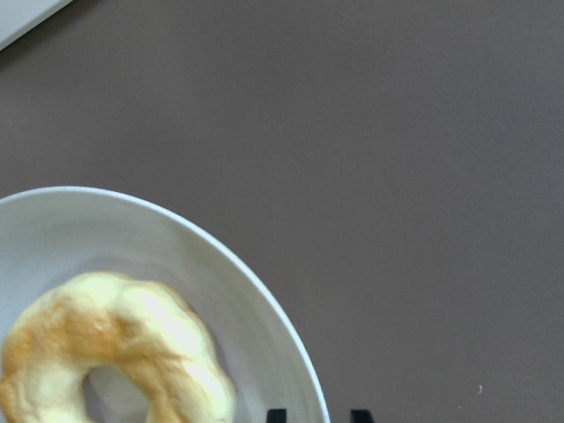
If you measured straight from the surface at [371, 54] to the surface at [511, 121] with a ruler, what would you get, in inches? approximately 3.6 inches
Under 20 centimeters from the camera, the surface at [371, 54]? no
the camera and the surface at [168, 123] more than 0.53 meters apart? no
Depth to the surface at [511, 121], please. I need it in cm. approximately 23.2 centimeters
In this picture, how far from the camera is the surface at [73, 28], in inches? approximately 13.1 inches
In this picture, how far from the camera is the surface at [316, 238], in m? approximately 0.270 meters
